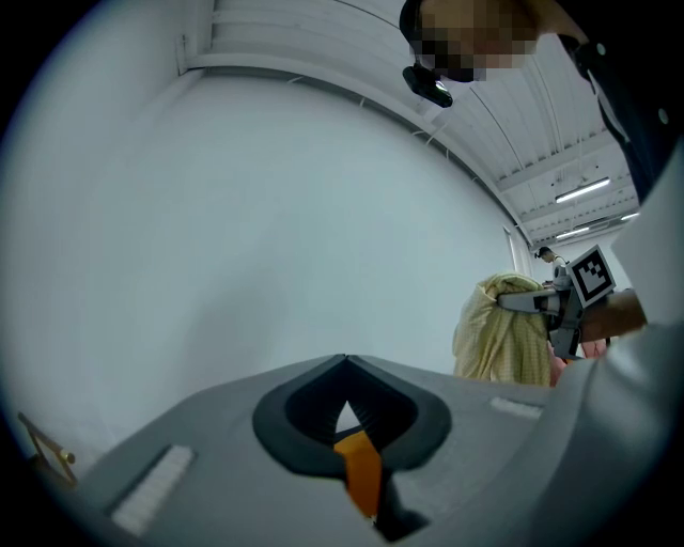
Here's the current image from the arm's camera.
Q1. As seen in the photo, which lies farther from the camera: the surface at (366, 311) or the surface at (295, 301)?
A1. The surface at (366, 311)

Q2. Find the distance between the surface at (201, 349) and the camera.
A2. 0.365 meters

Q3. i need the depth for the surface at (439, 190)
A3. 1.070 meters

Q4. The surface at (368, 232) and the surface at (410, 181): how much farther off is the second one?
A4. 0.231 meters

Q5. Along the viewing direction, how far away is the surface at (297, 227)?
A5. 0.563 meters

